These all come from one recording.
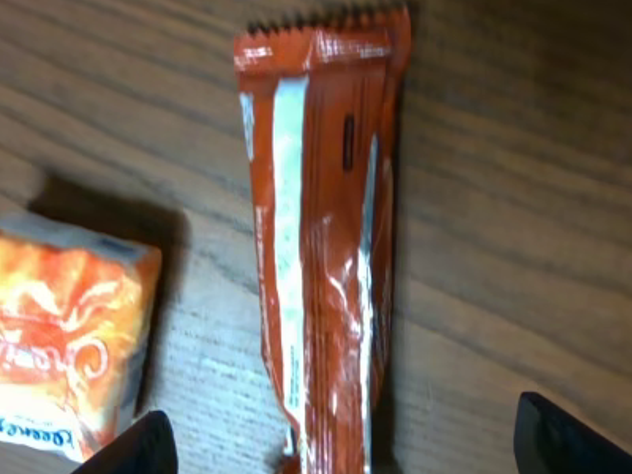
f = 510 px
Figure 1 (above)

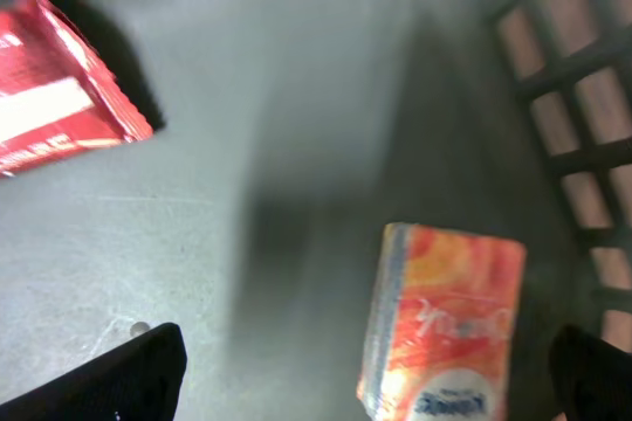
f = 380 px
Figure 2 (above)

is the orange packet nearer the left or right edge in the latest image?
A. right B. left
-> A
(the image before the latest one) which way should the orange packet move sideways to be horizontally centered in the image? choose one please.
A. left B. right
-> B
